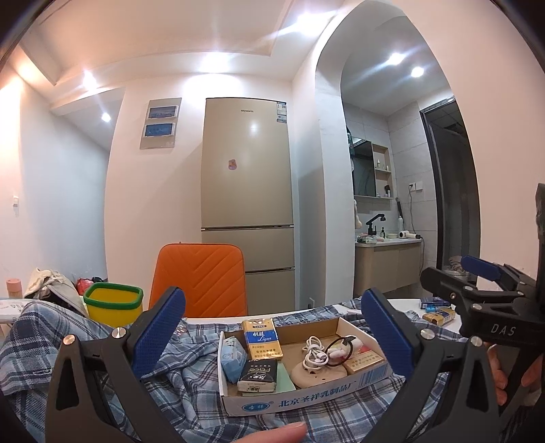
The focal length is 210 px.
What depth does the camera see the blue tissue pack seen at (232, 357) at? 24.9 centimeters
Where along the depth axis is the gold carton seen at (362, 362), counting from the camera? 23.9 centimeters
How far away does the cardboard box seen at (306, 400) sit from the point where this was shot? 18.4 centimeters
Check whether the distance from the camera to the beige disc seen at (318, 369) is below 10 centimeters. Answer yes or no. no
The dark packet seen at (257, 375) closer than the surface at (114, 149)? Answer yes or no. yes
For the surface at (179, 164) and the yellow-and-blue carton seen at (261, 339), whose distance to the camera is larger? the surface at (179, 164)
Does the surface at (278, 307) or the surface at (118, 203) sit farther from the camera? the surface at (118, 203)
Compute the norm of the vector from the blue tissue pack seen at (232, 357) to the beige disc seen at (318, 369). 12.6 centimeters
